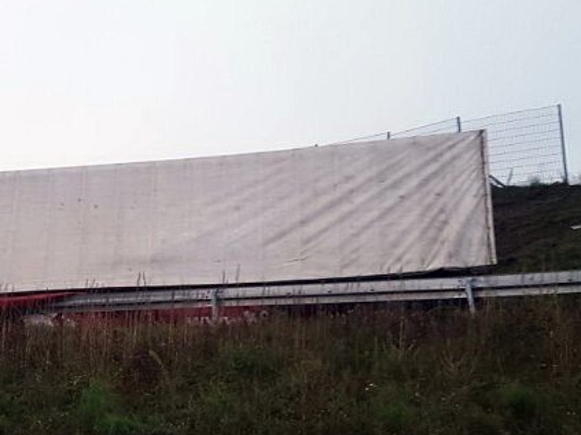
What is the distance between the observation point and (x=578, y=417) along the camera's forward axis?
7463 millimetres

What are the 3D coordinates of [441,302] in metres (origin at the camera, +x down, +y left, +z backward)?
(0.94, -1.64, -11.48)

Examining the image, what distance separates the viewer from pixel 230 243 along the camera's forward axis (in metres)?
13.2

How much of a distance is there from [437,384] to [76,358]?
3.86 meters

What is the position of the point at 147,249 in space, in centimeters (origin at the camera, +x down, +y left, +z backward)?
(41, 187, -1326)

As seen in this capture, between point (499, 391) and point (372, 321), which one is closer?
point (499, 391)

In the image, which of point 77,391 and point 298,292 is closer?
point 77,391

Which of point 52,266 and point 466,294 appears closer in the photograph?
point 466,294

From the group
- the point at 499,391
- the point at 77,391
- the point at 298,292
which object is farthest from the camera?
the point at 298,292

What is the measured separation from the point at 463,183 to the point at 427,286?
78.7 inches

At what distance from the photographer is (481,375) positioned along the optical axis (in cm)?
876

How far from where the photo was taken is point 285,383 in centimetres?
891

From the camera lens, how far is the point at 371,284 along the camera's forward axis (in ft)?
39.0

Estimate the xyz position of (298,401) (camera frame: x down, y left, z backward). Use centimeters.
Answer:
(152, -7, -841)

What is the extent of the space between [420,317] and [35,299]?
17.3ft

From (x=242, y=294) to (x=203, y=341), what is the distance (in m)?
1.98

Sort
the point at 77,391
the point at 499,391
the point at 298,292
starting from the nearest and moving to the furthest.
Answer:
1. the point at 499,391
2. the point at 77,391
3. the point at 298,292

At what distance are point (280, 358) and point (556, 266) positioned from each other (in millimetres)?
4972

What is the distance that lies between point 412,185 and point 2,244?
550 cm

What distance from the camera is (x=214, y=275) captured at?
42.9ft

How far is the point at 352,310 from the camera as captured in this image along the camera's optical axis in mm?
11245

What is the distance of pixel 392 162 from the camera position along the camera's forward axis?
13.2 metres

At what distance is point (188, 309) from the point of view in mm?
12349
